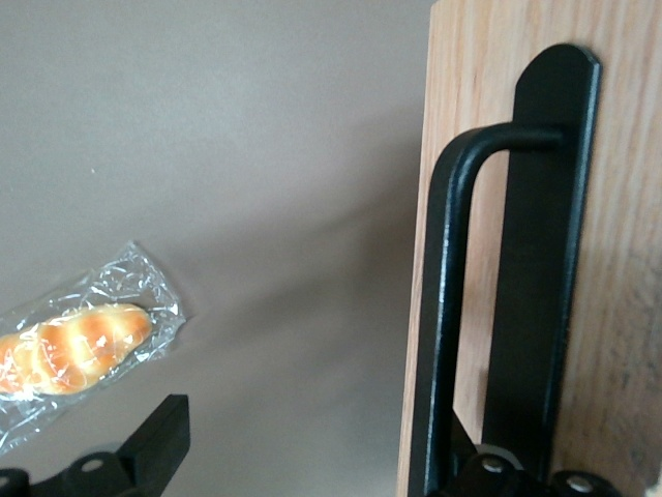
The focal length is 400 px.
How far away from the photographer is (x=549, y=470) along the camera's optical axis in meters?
0.117

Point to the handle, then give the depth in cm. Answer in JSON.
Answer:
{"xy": [447, 312], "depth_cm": 9.8}

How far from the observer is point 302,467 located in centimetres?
39.7

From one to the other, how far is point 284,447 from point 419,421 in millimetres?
321

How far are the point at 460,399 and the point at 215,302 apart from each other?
9.67 inches

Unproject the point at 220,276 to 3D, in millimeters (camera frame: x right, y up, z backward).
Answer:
(-97, -20, -343)

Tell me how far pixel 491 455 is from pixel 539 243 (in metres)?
0.059

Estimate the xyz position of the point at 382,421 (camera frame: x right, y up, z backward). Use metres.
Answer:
(0.049, -0.171, -0.408)

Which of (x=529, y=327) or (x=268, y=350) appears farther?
(x=268, y=350)

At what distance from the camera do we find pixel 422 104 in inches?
13.78

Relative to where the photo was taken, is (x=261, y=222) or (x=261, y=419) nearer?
(x=261, y=222)

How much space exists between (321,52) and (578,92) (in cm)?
26.4

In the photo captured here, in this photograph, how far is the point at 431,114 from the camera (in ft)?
0.537

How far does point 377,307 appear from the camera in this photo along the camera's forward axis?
381 millimetres

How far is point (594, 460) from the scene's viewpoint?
105 millimetres

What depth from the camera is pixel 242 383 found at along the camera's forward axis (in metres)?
0.366

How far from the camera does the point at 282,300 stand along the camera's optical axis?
0.359 m

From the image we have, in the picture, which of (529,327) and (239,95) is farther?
(239,95)
